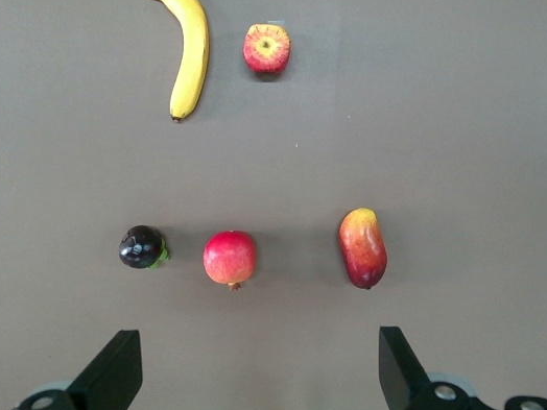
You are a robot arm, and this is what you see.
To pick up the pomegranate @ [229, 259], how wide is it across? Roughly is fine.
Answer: Best guess: 8 centimeters.
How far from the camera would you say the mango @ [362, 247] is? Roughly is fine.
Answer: Approximately 58 centimeters.
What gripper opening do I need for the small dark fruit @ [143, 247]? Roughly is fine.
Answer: Approximately 6 centimeters.
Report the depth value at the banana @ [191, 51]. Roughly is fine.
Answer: That's 55 centimeters.
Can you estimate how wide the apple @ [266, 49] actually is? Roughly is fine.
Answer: 6 centimeters, roughly.
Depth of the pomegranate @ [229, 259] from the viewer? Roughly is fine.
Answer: Looks like 57 centimeters.
